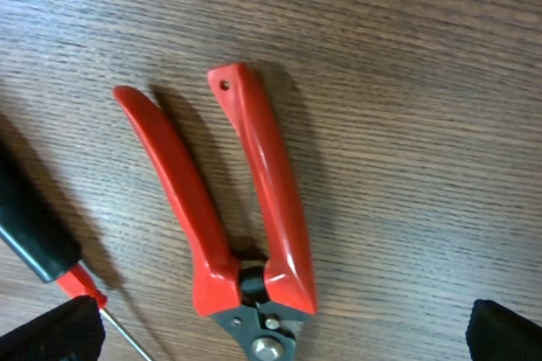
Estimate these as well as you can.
whats the distance gripper tips -> the pliers located at (259,300)
(Unit: metres) A rough figure will do.
0.06m
